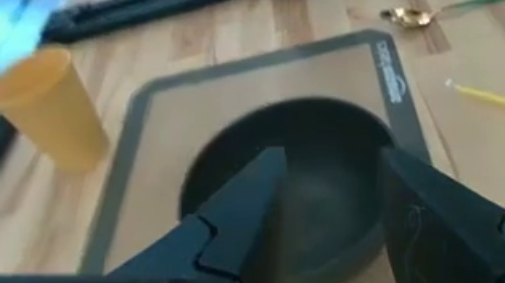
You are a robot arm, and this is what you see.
Quick question, how long is the yellow cup? Use inches. -> About 4.9 inches.
I'd like to know the width of the yellow cup. Use inches. -> About 2.7 inches.
Please tell me the depth of the yellow cup as seen from the camera. Use inches. -> About 17.9 inches.
Between the yellow cup at pixel (36,94) and the gold spoon at pixel (404,16), how far is it? Use inches. -> About 14.8 inches.
Tell me how far into the scene the gold spoon sits, measured from the camera. Use inches. -> About 22.4 inches.
